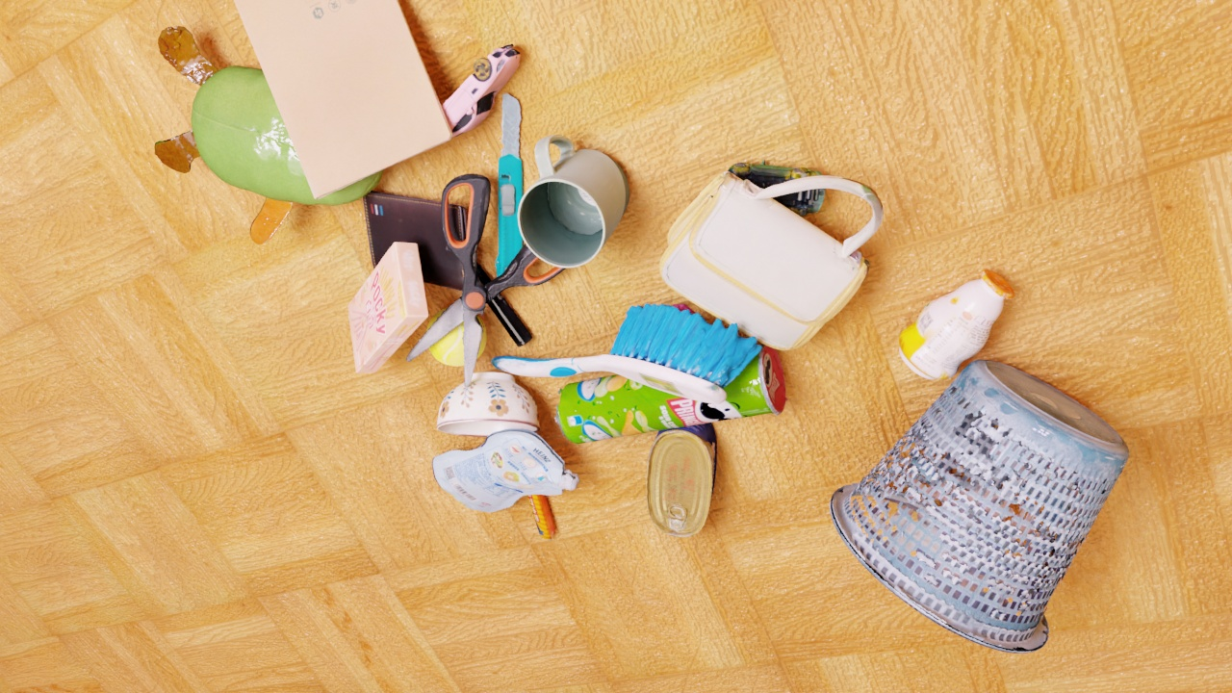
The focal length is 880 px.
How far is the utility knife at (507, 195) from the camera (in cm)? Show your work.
Opposite edges: (507, 93), (503, 273)
Real size across the line of sight: about 18.2 cm
Size in pixels = sqrt((507 - 503)^2 + (273 - 93)^2) = 180 px
Distance = focal length * real size / size in pixels = 880 * 18.2 / 180 = 89.0 cm
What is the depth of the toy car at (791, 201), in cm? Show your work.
Opposite edges: (738, 162), (818, 211)
Real size across the line of sight: about 8.5 cm
Size in pixels = sqrt((818 - 738)^2 + (211 - 162)^2) = 94 px
Distance = focal length * real size / size in pixels = 880 * 8.5 / 94 = 79.6 cm
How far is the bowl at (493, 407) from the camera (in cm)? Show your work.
Opposite edges: (437, 412), (537, 406)
Real size across the line of sight: about 11.1 cm
Size in pixels = sqrt((537 - 437)^2 + (412 - 406)^2) = 100 px
Distance = focal length * real size / size in pixels = 880 * 11.1 / 100 = 97.7 cm
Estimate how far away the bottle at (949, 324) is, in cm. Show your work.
Opposite edges: (909, 367), (1006, 279)
Real size across the line of sight: about 12.0 cm
Size in pixels = sqrt((1006 - 909)^2 + (367 - 279)^2) = 131 px
Distance = focal length * real size / size in pixels = 880 * 12.0 / 131 = 80.6 cm
